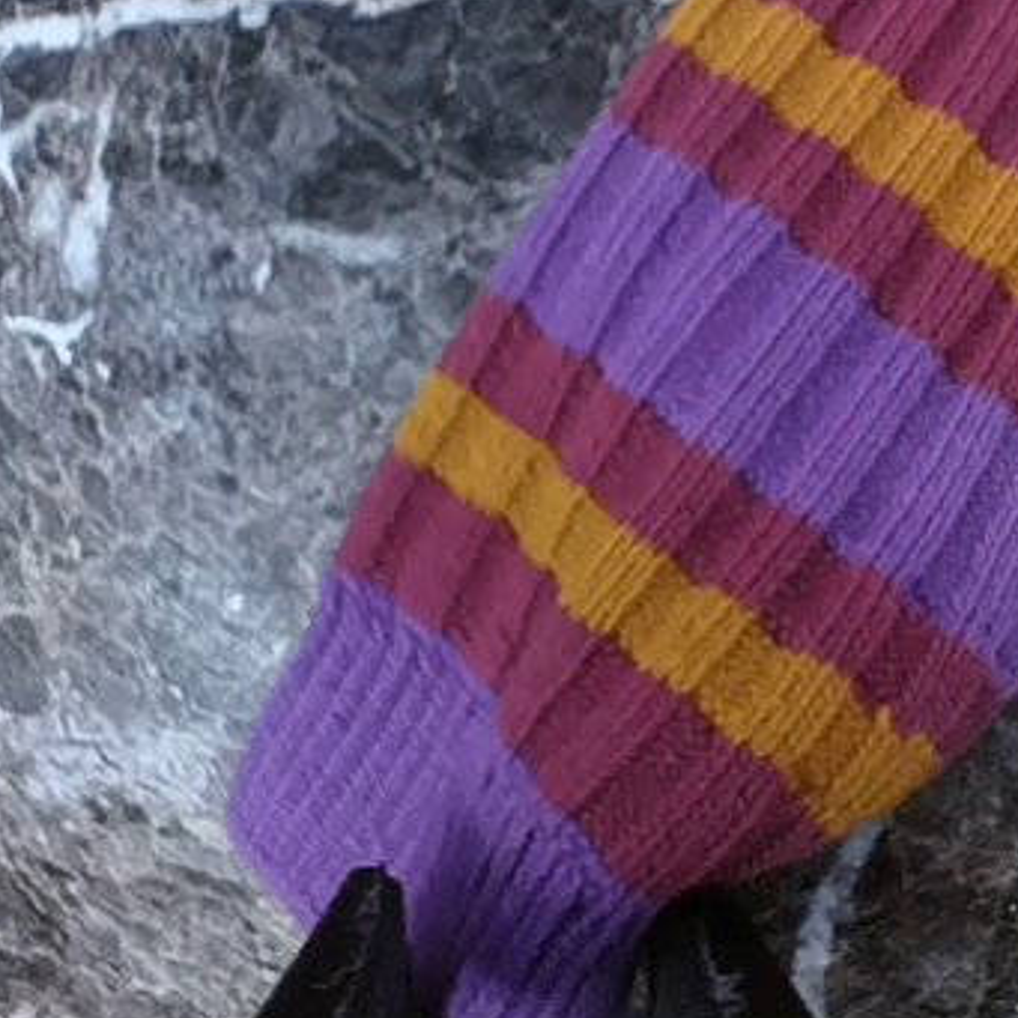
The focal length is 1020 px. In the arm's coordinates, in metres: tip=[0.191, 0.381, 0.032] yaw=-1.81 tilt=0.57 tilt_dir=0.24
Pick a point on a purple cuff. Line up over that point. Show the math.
Purple cuff: at (377, 762)
Where the gripper would land: (541, 906)
Offset right in the picture ≈ -0.022 m
Offset up in the picture ≈ 0.011 m
Picture right, in the arm's axes = (cos(yaw), sin(yaw)) = (cos(-1.81), sin(-1.81)) = (-0.237, -0.972)
Picture up, in the arm's axes = (-sin(yaw), cos(yaw)) = (0.972, -0.237)
Move = offset right · picture right + offset up · picture up = -0.022 · (-0.237, -0.972) + 0.011 · (0.972, -0.237) = (0.016, 0.019) m
New position = tip + move = (0.191, 0.381) + (0.016, 0.019) = (0.207, 0.400) m
Length of the move = √(0.016² + 0.019²) = 0.025 m
Lined up before the move (within 0.02 m)? 0.025 ≥ 0.02, so no
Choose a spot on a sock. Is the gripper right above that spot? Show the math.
Sock: at (762, 473)
Where the gripper would land: (541, 906)
Offset right in the picture ≈ 0.021 m
Offset up in the picture ≈ 0.044 m
Picture right, in the arm's axes = (cos(yaw), sin(yaw)) = (cos(-1.81), sin(-1.81)) = (-0.237, -0.972)
Picture up, in the arm's axes = (-sin(yaw), cos(yaw)) = (0.972, -0.237)
Move = offset right · picture right + offset up · picture up = 0.021 · (-0.237, -0.972) + 0.044 · (0.972, -0.237) = (0.038, -0.031) m
New position = tip + move = (0.191, 0.381) + (0.038, -0.031) = (0.229, 0.350) m
Length of the move = √(0.038² + (-0.031)²) = 0.049 m
Lined up (within 0.02 m)? 0.049 ≥ 0.02, so no
